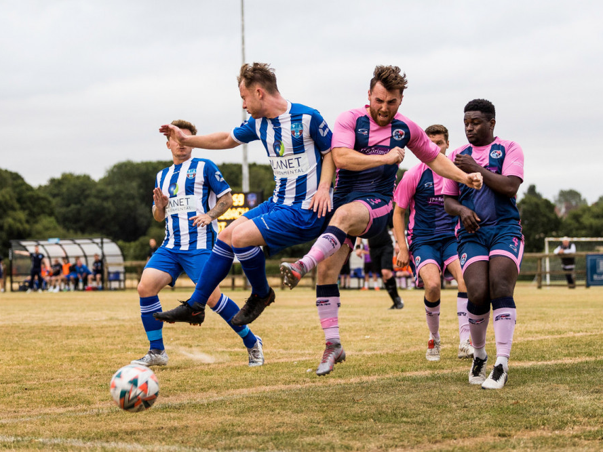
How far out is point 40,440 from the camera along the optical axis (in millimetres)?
4287

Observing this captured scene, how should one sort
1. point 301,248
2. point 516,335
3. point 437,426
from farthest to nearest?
point 301,248
point 516,335
point 437,426

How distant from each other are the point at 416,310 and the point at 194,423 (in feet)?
40.1

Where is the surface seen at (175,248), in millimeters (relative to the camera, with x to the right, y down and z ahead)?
(-1362, 242, 8203)

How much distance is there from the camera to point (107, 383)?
6.63 m

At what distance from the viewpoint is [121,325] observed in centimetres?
1335

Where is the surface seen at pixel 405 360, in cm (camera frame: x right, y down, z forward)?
(107, 138, 786)

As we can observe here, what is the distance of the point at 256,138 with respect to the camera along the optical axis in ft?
21.5

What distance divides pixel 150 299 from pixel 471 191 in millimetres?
3612

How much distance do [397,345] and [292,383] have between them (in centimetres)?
321

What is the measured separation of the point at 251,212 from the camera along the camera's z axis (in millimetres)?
6417

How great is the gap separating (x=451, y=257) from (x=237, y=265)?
3713 cm

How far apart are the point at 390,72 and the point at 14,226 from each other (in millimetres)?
75659

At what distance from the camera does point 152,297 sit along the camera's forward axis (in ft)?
26.5

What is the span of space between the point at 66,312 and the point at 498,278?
45.2 feet

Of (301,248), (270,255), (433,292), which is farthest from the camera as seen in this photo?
(301,248)

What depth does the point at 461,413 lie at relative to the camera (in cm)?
479

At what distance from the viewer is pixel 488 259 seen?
20.5 feet

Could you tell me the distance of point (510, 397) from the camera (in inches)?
210

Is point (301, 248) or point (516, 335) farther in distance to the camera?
point (301, 248)

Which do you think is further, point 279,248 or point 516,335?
point 516,335

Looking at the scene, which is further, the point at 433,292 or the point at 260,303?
the point at 433,292

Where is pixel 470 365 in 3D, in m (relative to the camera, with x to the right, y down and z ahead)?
(1.65, 1.36, 7.45)
